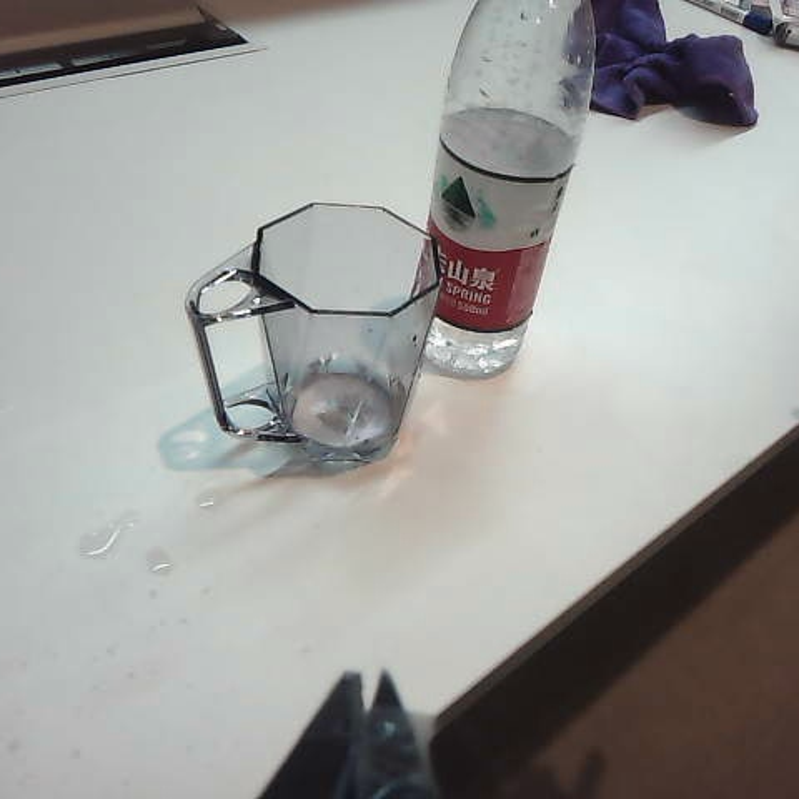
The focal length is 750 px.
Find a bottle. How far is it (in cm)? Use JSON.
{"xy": [520, 79], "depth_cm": 30.6}
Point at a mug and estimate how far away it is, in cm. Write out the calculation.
Position in the image: (338, 282)
Opposite edges: (272, 440), (340, 205)
Size in the image = √((340 - 272)² + (440 - 205)²) = 245 px
Physical size ≈ 11.3 cm
Distance from the camera = focal length · physical size / size in the image = 750 · 11.3 / 245 = 34.6 cm
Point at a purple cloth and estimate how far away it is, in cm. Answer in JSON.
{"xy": [643, 67], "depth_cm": 68.2}
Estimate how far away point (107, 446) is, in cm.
35.7
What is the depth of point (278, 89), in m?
0.632
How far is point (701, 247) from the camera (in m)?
0.546
